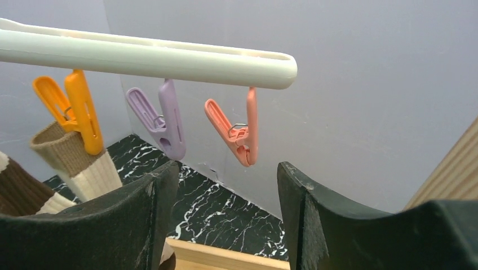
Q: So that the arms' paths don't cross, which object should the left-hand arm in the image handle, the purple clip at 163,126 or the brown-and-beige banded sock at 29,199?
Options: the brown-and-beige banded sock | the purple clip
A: the brown-and-beige banded sock
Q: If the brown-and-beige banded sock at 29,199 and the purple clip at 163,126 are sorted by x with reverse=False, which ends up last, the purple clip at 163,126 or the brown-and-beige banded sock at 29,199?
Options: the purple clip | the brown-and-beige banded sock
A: the purple clip
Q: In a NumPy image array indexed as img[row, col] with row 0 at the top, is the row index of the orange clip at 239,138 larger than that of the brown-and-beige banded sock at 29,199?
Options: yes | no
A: no
